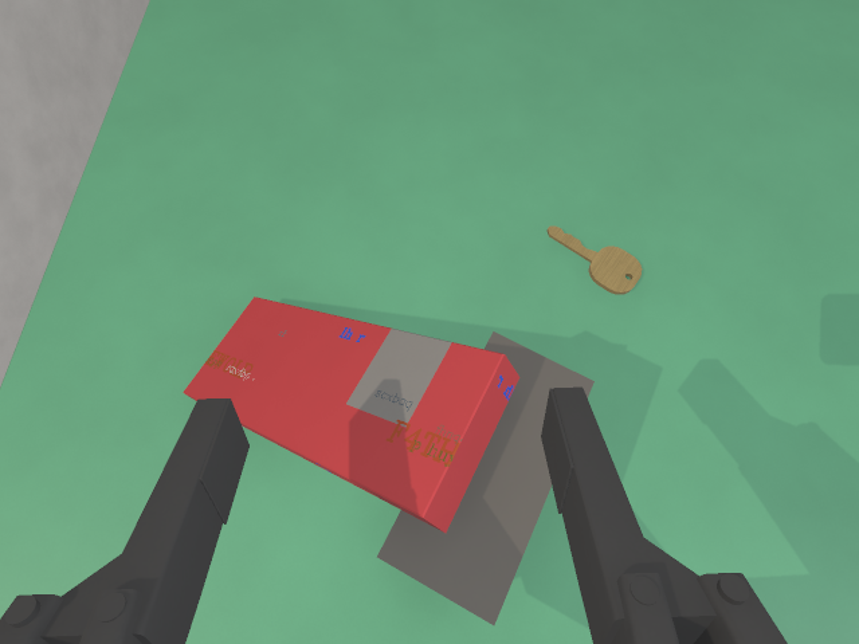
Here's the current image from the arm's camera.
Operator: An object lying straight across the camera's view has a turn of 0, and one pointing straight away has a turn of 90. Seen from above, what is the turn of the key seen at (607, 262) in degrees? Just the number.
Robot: 37
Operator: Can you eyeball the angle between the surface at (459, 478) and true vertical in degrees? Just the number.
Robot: 33
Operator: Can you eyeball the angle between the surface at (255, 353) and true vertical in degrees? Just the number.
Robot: 57
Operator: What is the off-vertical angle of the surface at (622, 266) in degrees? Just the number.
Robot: 89
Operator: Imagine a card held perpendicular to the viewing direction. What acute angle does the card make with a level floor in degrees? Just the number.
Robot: 23
